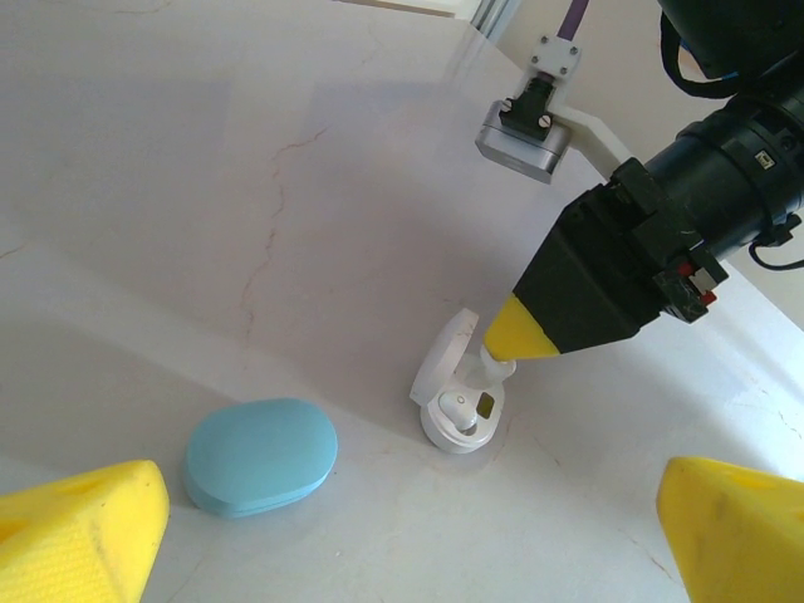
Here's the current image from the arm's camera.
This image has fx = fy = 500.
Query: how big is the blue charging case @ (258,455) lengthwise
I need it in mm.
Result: ~59 millimeters
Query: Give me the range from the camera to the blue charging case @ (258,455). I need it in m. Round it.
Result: ~0.19 meters
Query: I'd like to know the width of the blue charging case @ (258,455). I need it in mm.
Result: ~41 millimeters
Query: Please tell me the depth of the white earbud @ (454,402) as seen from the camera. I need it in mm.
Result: ~250 millimeters
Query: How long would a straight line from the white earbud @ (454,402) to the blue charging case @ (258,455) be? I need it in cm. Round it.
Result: ~10 centimeters
